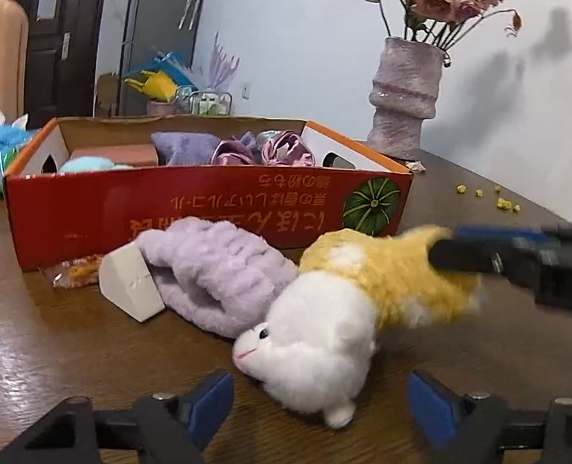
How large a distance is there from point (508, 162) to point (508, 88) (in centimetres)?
16.3

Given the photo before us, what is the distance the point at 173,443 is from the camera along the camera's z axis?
73 mm

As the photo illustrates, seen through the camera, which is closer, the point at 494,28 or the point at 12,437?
the point at 12,437

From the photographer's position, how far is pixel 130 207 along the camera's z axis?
248mm

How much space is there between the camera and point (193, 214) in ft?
0.884

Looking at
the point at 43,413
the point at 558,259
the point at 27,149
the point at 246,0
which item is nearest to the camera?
the point at 558,259

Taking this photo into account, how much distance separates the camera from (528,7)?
0.620 metres

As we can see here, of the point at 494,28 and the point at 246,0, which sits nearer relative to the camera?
the point at 494,28

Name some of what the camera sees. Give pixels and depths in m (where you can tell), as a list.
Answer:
- lilac fluffy headband (212, 275): 0.191 m
- red cardboard box (217, 212)
- white block (129, 283): 0.203 m

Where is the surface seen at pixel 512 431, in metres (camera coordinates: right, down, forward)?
(0.052, 0.045, 0.072)

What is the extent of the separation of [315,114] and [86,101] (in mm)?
3679

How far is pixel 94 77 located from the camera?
3887 mm

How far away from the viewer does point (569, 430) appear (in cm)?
6.5

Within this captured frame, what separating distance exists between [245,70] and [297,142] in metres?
1.701

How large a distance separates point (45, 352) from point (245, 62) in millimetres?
2004

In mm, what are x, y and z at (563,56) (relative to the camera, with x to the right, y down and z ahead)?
(522, -365, 576)

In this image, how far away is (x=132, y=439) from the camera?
8.2 cm

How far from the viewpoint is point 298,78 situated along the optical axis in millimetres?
1488
